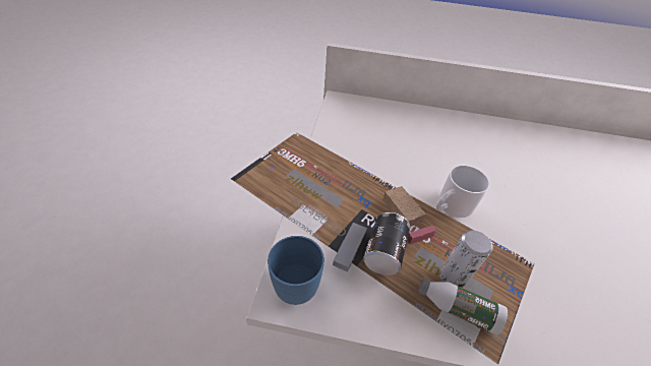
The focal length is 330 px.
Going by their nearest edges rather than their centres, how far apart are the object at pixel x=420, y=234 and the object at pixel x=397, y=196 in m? 0.025
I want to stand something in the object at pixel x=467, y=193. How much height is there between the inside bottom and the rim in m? 0.081
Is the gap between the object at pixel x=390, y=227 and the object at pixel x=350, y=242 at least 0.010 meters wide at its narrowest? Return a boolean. true
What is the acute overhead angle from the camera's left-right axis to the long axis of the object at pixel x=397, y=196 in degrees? 64
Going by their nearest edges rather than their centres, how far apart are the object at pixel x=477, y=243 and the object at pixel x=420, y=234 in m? 0.071
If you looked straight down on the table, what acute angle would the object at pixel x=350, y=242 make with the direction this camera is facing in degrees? 22
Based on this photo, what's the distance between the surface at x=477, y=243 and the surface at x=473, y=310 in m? 0.120
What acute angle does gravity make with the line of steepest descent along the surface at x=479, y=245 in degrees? 90
